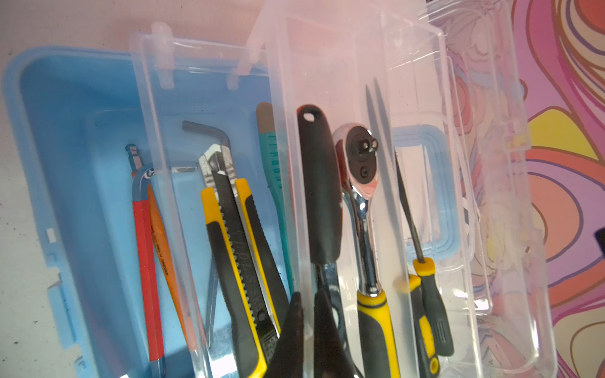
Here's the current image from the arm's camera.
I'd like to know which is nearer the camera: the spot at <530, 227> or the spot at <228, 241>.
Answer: The spot at <228, 241> sits closer.
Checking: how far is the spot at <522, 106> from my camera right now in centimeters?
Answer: About 38.7cm from the camera.
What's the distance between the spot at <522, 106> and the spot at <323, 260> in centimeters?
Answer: Close to 51.5cm.
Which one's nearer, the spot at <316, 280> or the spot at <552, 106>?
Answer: It's the spot at <316, 280>.
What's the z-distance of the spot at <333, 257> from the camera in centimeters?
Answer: I'd say 9.9cm.
